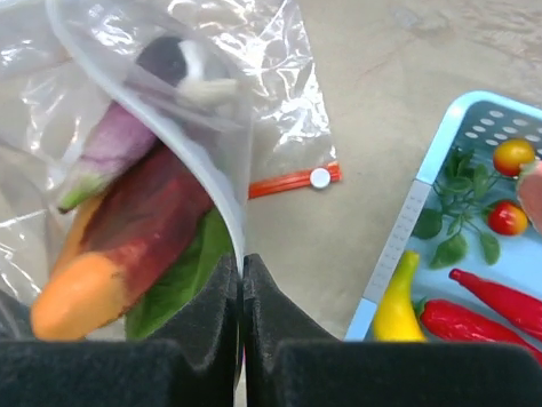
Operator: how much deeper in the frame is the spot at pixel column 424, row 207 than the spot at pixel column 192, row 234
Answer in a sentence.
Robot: The offset in depth of the spot at pixel column 424, row 207 relative to the spot at pixel column 192, row 234 is 16.4 cm.
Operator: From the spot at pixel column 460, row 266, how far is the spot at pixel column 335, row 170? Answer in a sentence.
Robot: The Euclidean distance from the spot at pixel column 460, row 266 to the spot at pixel column 335, row 170 measures 11.9 cm.
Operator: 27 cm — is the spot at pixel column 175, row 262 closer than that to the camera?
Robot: Yes
